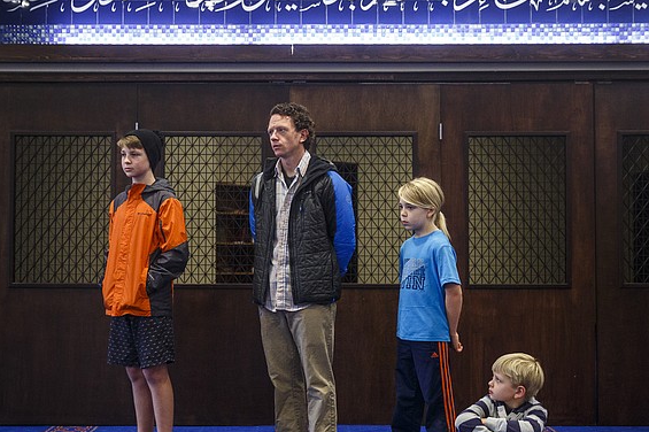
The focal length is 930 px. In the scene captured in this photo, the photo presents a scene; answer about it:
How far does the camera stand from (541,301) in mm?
5005

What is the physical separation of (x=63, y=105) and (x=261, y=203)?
1705mm

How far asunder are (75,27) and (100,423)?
7.08 feet

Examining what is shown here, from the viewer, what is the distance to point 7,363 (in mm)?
4942

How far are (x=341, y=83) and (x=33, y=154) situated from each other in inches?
67.7

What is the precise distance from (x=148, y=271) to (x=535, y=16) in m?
2.68

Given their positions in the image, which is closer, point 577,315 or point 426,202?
point 426,202

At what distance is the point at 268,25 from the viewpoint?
16.7 feet

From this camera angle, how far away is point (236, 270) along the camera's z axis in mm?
5019

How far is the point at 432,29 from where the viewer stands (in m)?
5.11

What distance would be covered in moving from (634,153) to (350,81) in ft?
5.24

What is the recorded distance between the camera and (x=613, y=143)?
5055 millimetres

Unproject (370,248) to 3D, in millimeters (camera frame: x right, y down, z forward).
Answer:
(250, 179, 5061)

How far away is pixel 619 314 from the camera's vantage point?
5.01 m

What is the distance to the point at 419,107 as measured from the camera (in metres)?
5.03

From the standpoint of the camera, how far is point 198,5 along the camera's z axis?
510 cm

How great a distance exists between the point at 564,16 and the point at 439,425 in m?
2.59

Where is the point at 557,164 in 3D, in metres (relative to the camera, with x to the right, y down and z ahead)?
(1.27, -0.28, 5.09)

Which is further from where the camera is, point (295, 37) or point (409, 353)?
point (295, 37)

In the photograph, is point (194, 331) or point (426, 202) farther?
point (194, 331)

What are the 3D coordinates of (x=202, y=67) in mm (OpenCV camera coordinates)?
(-654, -798, 4983)
